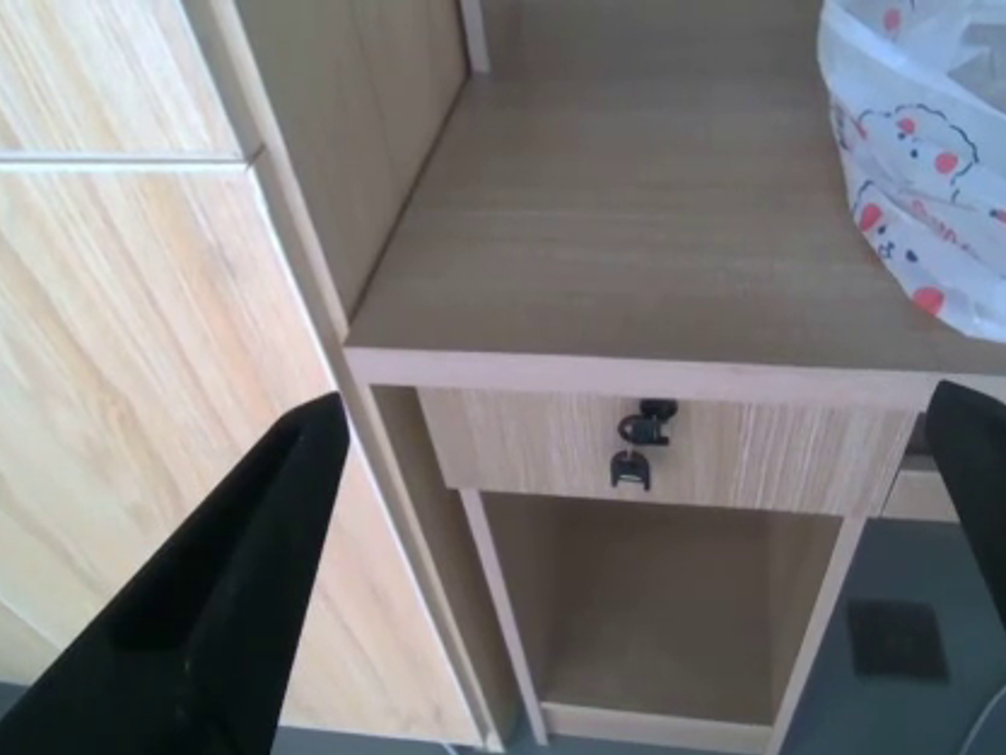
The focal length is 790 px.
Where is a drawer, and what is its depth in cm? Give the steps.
Location: (761, 457)
Edge pixels: (432, 437), (895, 464)
Size in pixels = √((895 - 432)² + (464 - 437)²) = 464 px
Actual size ≈ 28.7 cm
Distance from the camera = focal length × actual size / size in pixels = 790 × 28.7 / 464 = 48.9 cm
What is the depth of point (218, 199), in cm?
37.7
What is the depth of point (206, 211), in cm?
38.3
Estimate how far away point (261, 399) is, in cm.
48.4
